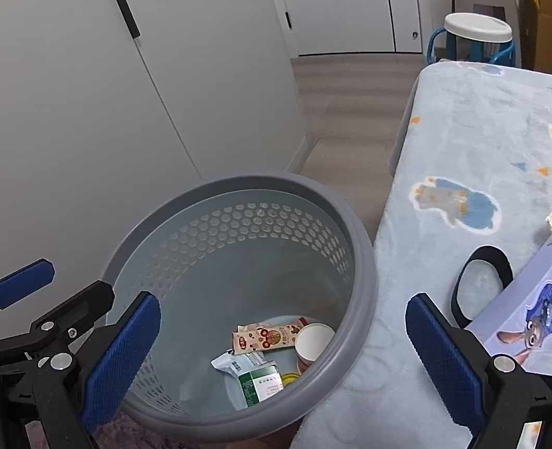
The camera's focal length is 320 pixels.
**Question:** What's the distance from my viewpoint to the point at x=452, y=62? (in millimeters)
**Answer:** 449

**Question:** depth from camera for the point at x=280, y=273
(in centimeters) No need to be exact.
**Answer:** 43

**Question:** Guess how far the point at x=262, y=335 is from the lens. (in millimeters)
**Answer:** 443

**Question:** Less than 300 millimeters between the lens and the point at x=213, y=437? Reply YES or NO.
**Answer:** YES.

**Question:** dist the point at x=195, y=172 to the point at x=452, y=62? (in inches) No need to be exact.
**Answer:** 22

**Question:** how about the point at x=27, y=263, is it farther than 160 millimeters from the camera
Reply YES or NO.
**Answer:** YES.

